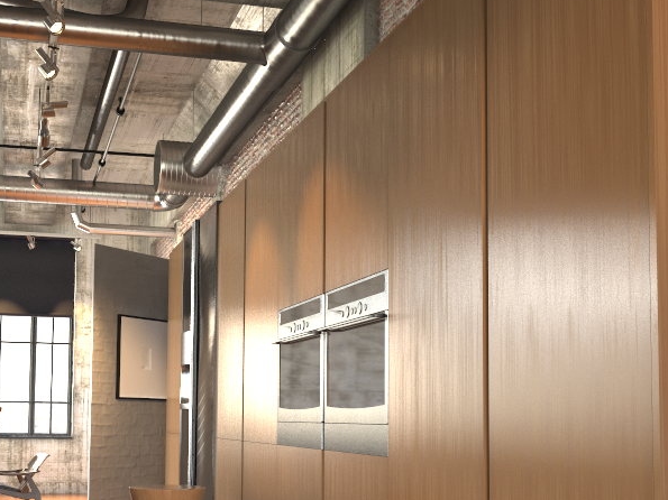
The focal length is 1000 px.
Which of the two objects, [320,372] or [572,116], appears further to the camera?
[320,372]

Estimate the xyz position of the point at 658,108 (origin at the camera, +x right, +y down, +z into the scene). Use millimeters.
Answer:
(807, -350, 2622)

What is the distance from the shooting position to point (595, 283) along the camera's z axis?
280cm

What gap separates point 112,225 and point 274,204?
9.07 metres

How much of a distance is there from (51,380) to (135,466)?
23.3ft

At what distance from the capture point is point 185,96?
12328mm

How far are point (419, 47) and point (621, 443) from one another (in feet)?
6.60

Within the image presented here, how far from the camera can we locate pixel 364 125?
15.3ft

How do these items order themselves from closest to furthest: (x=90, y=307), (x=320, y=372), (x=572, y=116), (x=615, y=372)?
(x=615, y=372) → (x=572, y=116) → (x=320, y=372) → (x=90, y=307)

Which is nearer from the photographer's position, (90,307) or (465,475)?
(465,475)

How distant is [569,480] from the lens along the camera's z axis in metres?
2.84

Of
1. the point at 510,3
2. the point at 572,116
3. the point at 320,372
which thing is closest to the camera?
the point at 572,116

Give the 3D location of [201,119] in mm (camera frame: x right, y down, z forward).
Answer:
(-1670, -1638, 12629)

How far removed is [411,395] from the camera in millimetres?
3941

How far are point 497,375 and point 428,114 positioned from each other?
1168 mm

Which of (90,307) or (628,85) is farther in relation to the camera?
(90,307)

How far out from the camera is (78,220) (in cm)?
1455

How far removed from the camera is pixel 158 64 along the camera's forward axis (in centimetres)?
1121

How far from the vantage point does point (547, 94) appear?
10.2ft

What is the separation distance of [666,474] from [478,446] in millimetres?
964

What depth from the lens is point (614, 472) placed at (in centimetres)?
264

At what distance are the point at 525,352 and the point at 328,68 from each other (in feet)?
16.9

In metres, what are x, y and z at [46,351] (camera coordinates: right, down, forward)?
(-5.01, 1.75, 16.94)
